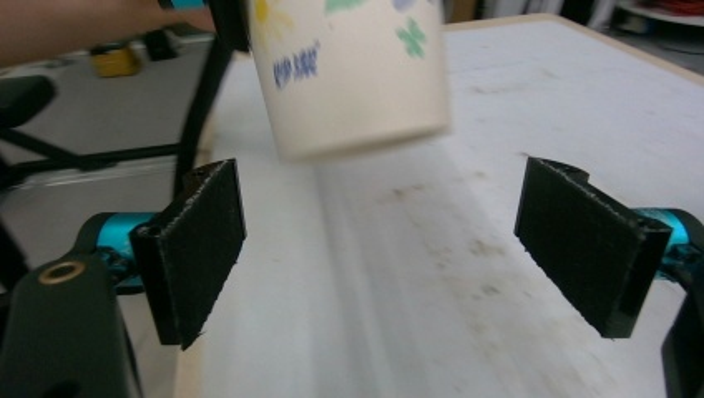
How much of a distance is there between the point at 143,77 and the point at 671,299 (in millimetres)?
2559

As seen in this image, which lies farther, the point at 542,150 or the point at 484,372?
the point at 542,150

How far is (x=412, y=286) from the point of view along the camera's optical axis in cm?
21.2

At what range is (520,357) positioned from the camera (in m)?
0.179

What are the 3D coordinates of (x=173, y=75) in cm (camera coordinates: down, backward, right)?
(-74.5, -217.0, -107.7)

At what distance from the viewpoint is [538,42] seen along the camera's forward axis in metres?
0.491

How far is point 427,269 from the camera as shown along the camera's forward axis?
22.1 centimetres

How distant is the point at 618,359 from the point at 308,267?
6.69 inches

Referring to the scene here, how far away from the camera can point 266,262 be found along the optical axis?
23.0 cm

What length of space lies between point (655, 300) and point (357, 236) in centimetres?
17.2

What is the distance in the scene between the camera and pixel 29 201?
1348mm

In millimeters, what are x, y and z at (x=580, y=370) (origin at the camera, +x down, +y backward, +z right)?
(83, -173, 110)

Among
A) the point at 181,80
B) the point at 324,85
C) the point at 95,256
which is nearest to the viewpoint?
the point at 95,256

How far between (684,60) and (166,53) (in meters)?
3.216

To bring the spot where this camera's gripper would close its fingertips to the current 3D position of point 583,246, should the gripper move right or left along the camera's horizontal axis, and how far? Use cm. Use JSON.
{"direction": "right", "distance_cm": 4.2}

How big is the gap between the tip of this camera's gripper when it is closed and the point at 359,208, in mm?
151

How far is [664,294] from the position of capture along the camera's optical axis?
20.0 centimetres

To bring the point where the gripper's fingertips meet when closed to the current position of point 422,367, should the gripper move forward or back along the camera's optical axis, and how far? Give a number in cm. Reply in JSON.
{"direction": "forward", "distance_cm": 6.5}

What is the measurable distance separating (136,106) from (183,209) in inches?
85.37

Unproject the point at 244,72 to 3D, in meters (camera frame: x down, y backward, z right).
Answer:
(-0.161, -0.458, -0.136)

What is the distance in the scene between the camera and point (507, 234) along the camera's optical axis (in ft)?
0.782

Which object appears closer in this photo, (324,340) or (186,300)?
(186,300)

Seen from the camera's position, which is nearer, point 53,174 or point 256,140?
point 256,140

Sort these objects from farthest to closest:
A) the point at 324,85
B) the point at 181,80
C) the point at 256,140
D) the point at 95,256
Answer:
the point at 181,80
the point at 256,140
the point at 324,85
the point at 95,256

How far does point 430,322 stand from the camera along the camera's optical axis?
0.640ft

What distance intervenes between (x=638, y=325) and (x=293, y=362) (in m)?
0.181

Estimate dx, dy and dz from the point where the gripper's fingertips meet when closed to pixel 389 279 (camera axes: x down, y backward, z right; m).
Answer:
(0.042, -0.104, 0.014)
